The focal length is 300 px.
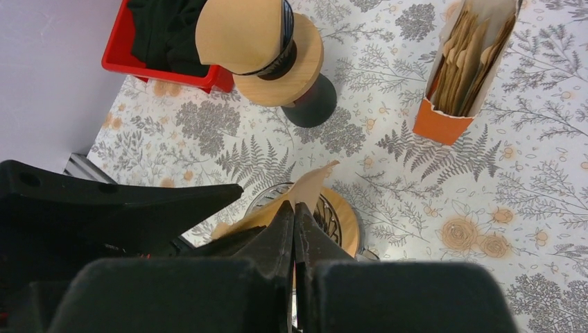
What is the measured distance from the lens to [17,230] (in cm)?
12.0

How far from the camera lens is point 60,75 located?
0.617m

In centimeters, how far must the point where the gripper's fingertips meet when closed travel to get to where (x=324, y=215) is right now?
19.6

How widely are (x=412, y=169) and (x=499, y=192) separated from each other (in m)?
0.108

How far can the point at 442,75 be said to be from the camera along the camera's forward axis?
0.338 metres

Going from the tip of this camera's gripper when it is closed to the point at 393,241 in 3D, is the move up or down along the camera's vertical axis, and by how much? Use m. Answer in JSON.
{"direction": "down", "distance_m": 0.081}

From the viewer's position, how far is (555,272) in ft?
1.133

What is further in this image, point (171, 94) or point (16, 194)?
point (171, 94)

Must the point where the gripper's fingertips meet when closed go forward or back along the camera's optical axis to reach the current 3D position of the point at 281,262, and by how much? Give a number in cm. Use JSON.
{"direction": "back", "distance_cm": 7.5}

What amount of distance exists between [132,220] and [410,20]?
0.471 m

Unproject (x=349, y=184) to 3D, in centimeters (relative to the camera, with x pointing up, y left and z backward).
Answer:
(-2.1, -7.8, -45.1)

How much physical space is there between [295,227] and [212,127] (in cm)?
49.1

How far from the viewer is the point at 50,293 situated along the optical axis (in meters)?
0.098

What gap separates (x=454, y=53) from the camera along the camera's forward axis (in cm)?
32.1

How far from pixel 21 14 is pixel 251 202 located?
53.2 cm

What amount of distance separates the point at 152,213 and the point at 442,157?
373 millimetres

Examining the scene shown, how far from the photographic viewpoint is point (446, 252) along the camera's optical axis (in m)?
0.389

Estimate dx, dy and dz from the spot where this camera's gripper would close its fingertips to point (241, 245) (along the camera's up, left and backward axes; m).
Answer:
(-0.023, 0.030, -0.016)

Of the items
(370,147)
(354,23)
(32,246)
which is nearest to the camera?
(32,246)

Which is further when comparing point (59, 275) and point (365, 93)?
point (365, 93)

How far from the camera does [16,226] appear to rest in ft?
0.396

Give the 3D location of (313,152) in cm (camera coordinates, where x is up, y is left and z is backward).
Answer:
(2.7, -2.7, -47.9)

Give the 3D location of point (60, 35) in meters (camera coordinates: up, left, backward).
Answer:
(0.266, 0.468, -0.588)

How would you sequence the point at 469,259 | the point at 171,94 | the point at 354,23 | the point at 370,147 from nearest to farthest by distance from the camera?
the point at 469,259 → the point at 370,147 → the point at 354,23 → the point at 171,94

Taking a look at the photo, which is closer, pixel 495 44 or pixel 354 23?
pixel 495 44

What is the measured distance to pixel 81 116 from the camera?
0.685 metres

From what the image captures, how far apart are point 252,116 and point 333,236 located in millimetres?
290
